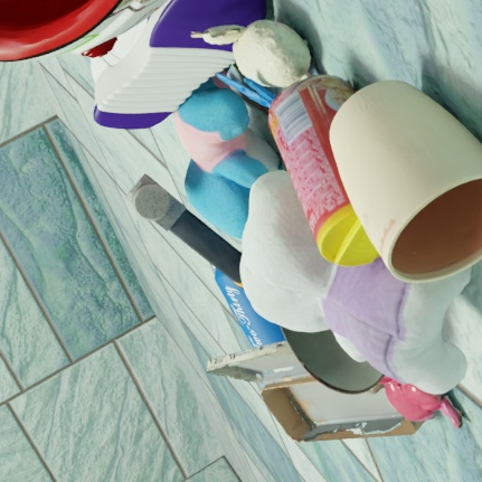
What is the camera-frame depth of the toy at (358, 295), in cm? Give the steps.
Edge pixels: (242, 242), (467, 362)
Real size parallel to the image plane ≈ 19.0 cm
Apparent size = √((467 − 242)² + (362 − 242)²) = 255 px
Focal length ≈ 1030 px
Distance = focal length × real size / apparent size = 1030 × 19.0 / 255 = 76.7 cm
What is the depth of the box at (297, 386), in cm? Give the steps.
Edge pixels: (232, 353), (408, 435)
Real size parallel to the image plane ≈ 19.3 cm
Apparent size = √((408 − 232)² + (435 − 353)²) = 194 px
Distance = focal length × real size / apparent size = 1030 × 19.3 / 194 = 102.5 cm
